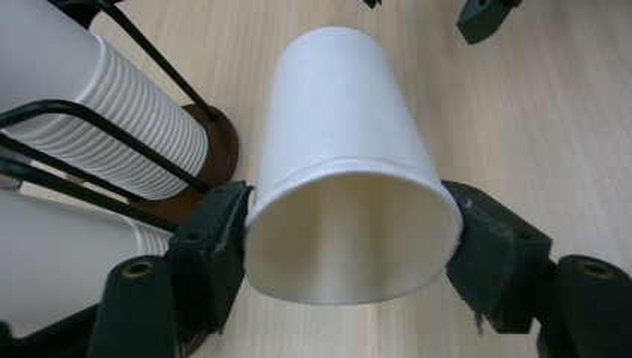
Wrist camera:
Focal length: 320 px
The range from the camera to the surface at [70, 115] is 6.4 in.
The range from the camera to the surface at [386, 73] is 4.0 in.
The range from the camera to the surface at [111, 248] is 6.6 in.
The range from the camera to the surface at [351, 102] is 3.2 in.
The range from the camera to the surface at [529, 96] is 8.2 in.
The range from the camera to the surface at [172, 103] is 9.0 in.
